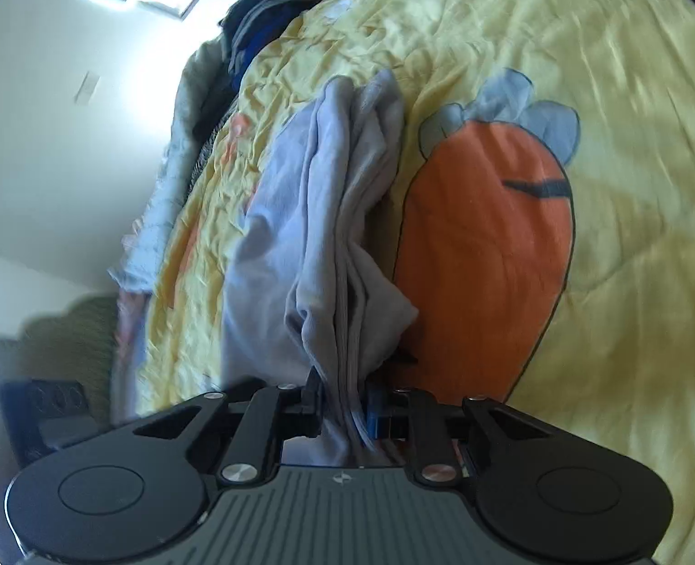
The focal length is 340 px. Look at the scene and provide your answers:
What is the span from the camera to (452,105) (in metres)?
0.166

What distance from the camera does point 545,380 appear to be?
101 millimetres

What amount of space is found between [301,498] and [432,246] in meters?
0.129

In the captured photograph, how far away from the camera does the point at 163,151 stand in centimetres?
163.9

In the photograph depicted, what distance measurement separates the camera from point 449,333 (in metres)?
0.137

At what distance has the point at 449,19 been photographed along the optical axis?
18.6 cm

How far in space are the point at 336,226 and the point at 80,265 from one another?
2.287 m

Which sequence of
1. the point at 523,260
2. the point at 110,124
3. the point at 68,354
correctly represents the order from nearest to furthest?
the point at 523,260 → the point at 68,354 → the point at 110,124

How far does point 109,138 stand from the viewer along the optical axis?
1.441 meters

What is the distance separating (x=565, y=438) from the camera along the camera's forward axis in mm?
61

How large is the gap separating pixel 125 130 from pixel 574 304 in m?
2.094

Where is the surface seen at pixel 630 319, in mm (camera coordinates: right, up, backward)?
(92, -11, -82)

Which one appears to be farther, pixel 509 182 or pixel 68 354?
pixel 68 354

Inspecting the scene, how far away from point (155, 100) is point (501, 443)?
2.080 m

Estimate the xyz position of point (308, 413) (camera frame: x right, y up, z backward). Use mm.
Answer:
(-10, -35, -85)

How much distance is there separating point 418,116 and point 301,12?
0.478 m

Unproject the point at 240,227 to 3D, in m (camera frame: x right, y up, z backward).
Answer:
(-0.115, 0.059, -0.349)

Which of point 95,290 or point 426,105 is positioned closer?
point 426,105

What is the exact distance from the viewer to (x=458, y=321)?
13.5cm

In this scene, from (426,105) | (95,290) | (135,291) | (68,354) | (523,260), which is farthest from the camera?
(95,290)

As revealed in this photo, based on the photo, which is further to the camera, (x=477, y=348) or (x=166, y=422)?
(x=477, y=348)

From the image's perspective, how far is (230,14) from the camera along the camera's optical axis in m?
0.480

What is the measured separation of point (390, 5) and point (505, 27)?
0.176 meters
